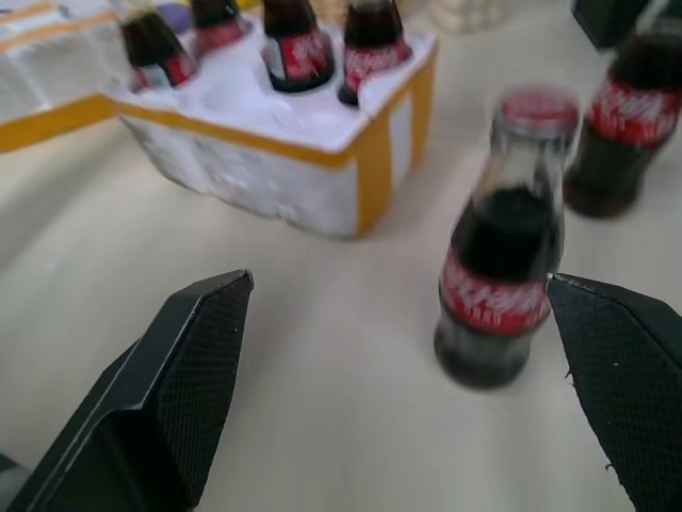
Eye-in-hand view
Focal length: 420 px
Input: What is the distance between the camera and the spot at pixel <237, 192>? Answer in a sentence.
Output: The camera is separated from the spot at pixel <237, 192> by 36.9 cm.
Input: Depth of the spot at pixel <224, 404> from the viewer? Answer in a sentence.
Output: The depth of the spot at pixel <224, 404> is 8.0 cm.
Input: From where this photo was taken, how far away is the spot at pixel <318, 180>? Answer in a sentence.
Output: The spot at pixel <318, 180> appears at a camera distance of 29.4 cm.
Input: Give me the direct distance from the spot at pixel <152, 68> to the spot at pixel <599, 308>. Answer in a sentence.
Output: The spot at pixel <152, 68> and the spot at pixel <599, 308> sit about 37.3 cm from each other.
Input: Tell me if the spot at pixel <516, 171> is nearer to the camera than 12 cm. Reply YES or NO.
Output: NO.
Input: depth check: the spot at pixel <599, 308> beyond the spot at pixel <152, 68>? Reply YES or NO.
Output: NO.
